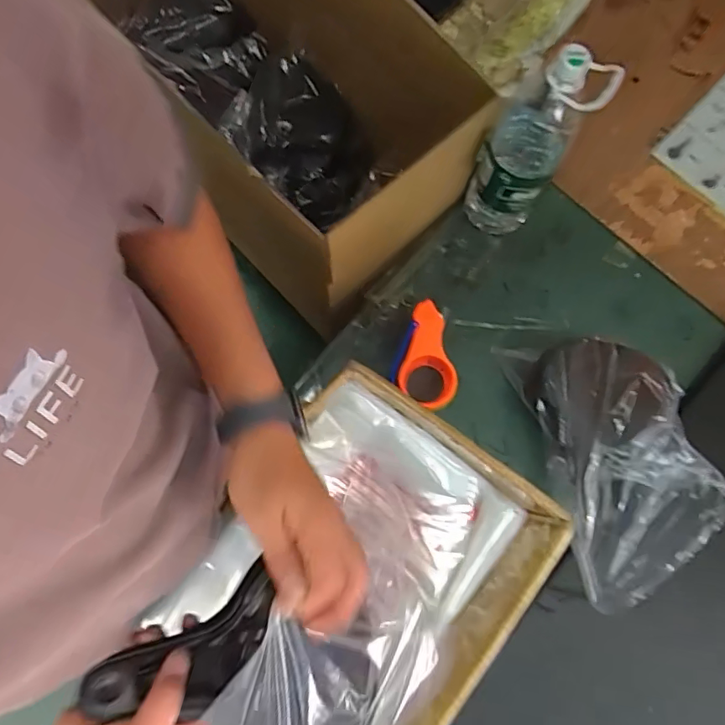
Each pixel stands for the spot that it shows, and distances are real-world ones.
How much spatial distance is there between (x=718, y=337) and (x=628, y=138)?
0.352 m

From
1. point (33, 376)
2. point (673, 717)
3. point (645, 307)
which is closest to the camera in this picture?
point (33, 376)

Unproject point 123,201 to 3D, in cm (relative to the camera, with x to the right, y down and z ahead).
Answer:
(-13.7, -9.2, 30.0)

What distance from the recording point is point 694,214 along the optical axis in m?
0.711

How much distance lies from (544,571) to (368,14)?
0.797 m

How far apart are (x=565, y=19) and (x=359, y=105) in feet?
1.256

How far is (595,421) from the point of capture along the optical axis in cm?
67.4

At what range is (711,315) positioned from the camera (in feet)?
2.712

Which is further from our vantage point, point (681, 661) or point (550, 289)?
point (550, 289)

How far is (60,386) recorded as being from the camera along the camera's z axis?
22.3 centimetres

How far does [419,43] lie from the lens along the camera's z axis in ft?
2.447

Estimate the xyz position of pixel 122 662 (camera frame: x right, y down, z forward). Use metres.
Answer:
(-0.198, 0.248, 0.431)

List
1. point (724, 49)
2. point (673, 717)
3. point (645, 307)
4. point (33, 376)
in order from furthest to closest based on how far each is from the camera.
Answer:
point (645, 307) → point (673, 717) → point (724, 49) → point (33, 376)

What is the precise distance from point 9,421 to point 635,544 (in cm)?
65.6

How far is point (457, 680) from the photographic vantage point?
520 mm

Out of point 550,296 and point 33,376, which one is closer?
point 33,376

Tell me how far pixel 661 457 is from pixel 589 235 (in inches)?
15.00

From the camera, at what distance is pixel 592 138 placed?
2.376ft

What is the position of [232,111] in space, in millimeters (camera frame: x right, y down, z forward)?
(-226, -436, 905)

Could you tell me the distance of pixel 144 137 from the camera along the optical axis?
0.302 meters

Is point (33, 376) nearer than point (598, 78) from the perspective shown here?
Yes

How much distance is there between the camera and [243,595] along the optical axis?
0.481 metres

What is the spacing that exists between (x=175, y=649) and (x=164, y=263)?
0.321 metres
